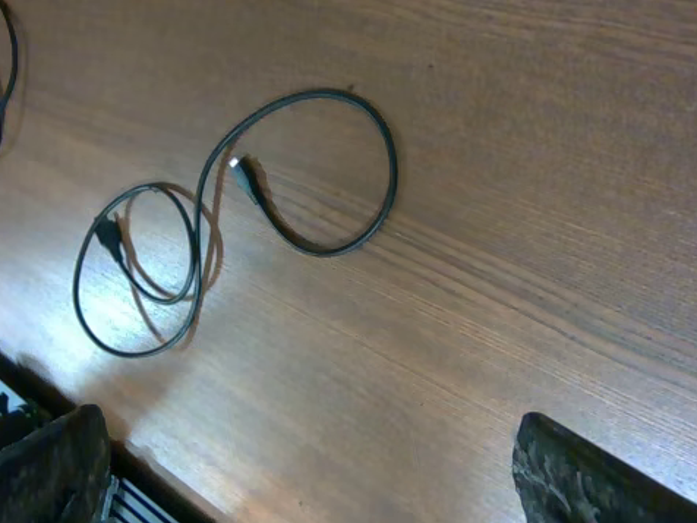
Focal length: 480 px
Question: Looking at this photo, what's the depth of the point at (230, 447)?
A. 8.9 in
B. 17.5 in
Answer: B.

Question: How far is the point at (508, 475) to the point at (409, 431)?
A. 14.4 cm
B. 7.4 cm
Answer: B.

